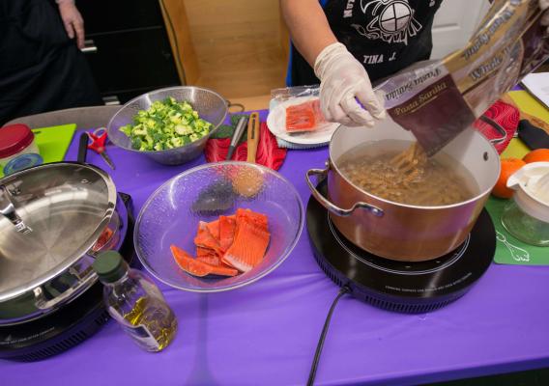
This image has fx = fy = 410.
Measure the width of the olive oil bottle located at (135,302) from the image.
73 millimetres
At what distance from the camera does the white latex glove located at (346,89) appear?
690 millimetres
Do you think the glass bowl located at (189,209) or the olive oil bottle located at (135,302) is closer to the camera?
The olive oil bottle
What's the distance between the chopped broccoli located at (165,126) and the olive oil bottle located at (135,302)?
412 millimetres
